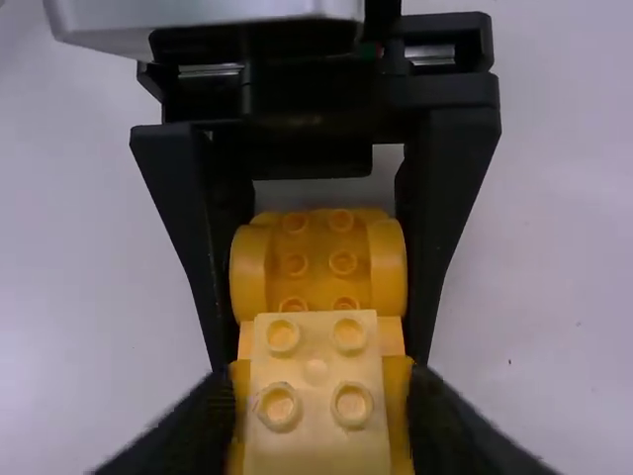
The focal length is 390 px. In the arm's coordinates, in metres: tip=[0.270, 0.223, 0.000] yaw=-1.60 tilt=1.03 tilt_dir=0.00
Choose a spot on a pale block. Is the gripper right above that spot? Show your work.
Pale block: at (316, 371)
Spot straight below the gripper: (320, 384)
Gap right in the picture ≈ 0.000 m
Gap up in the picture ≈ 0.001 m
Picture right, in the arm's axes = (cos(yaw), sin(yaw)) = (cos(-1.60), sin(-1.60)) = (-0.029, -1.000)
Picture up, in the arm's axes = (-sin(yaw), cos(yaw)) = (1.000, -0.029)
Move = gap right × picture right + gap up × picture up = 0.000 × (-0.029, -1.000) + 0.001 × (1.000, -0.029) = (0.001, 0.000) m
Goal = tip + move = (0.270, 0.223) + (0.001, 0.000) = (0.271, 0.223) m
Distance to move = √(0.001² + 0.000²) = 0.001 m
Lined up (within 0.02 m)? 0.001 < 0.02, so yes
